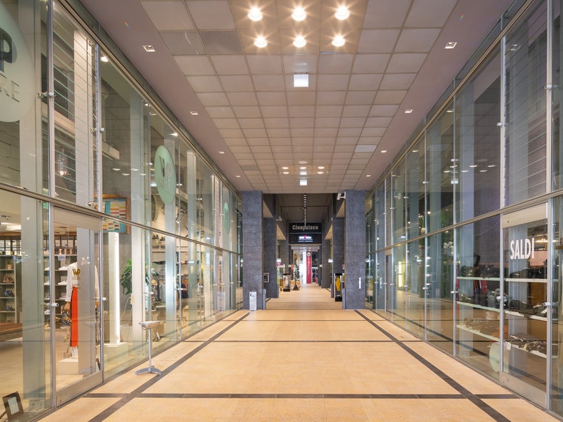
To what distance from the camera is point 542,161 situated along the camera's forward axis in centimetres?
463

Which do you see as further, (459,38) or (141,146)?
(141,146)

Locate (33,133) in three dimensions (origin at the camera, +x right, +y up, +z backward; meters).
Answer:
(-2.24, 0.70, -4.45)

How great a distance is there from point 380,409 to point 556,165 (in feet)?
9.27

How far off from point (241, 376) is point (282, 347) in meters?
2.31

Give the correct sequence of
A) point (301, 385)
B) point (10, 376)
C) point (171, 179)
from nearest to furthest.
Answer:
point (10, 376) < point (301, 385) < point (171, 179)

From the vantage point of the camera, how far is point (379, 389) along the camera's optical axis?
535 centimetres

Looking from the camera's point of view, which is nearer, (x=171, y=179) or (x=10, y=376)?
(x=10, y=376)

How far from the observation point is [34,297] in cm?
434

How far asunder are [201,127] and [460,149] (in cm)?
495

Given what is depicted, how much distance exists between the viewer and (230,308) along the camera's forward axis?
15.7 m

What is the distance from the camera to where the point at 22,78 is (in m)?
4.32

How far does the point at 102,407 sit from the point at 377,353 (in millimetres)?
4376

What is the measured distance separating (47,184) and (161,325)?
397 cm

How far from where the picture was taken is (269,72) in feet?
22.3

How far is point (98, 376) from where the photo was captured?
5.66 m

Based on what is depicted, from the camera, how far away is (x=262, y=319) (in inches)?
525

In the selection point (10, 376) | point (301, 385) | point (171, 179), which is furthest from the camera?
point (171, 179)

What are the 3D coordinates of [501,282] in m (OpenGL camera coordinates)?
(2.56, -0.83, -5.50)

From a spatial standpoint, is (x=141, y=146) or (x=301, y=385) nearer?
(x=301, y=385)

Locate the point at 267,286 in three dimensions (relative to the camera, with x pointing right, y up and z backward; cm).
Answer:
(-68, -385, -2472)

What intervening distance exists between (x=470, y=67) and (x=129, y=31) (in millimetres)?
4432

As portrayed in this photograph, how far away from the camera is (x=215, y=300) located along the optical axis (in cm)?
1321
